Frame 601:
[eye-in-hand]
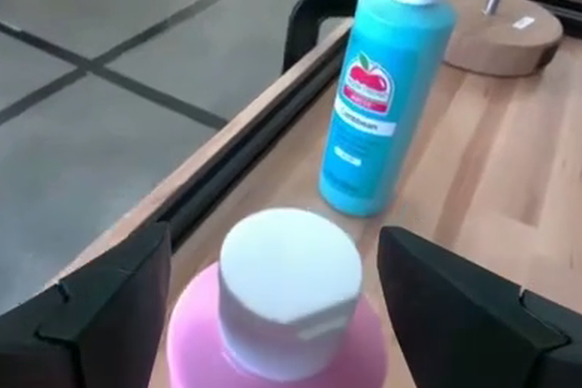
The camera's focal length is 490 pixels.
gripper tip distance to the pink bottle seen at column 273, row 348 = 26 millimeters
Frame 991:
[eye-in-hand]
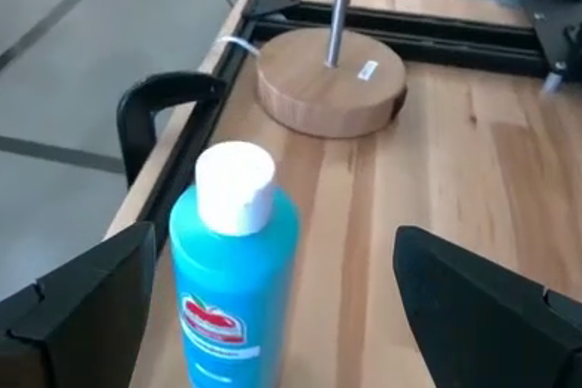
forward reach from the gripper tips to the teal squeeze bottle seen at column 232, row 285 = 52 millimeters
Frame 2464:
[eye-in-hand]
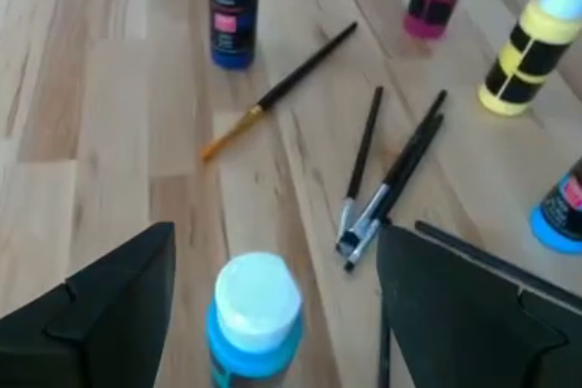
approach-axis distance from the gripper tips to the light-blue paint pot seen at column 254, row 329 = 23 millimeters
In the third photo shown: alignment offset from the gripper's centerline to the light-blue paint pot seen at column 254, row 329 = Left: 6 millimeters / down: 38 millimeters
